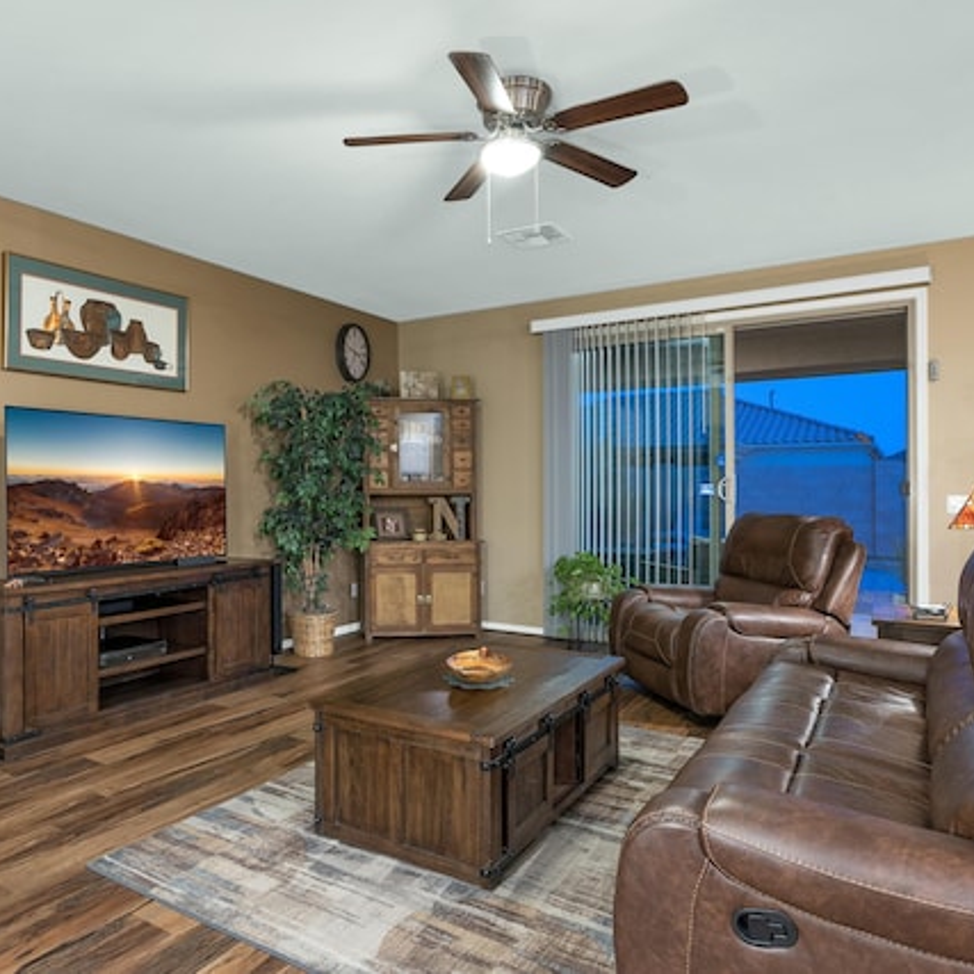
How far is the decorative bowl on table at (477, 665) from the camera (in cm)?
263.9
